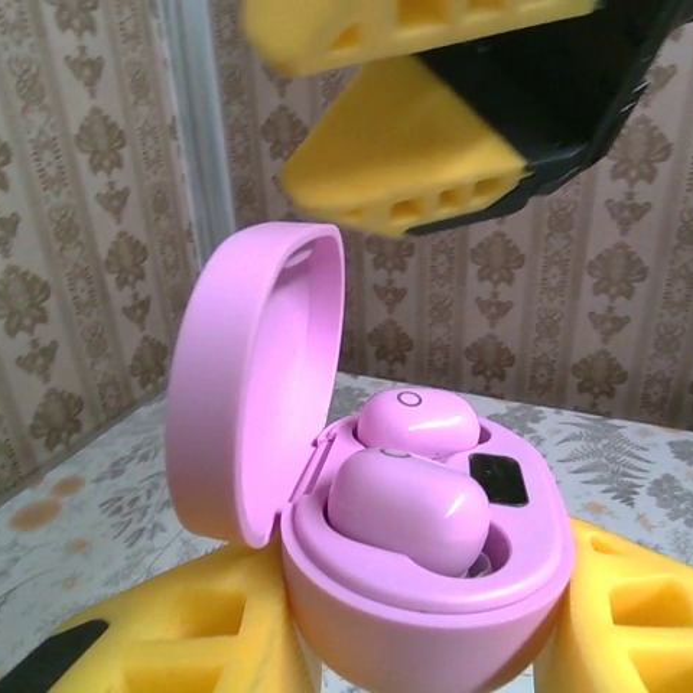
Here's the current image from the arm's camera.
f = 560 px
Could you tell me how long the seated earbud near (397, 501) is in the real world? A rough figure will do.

20 mm

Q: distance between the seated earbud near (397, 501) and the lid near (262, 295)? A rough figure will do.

29 mm

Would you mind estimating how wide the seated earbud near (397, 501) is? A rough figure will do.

13 mm

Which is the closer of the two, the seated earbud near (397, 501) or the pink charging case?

the seated earbud

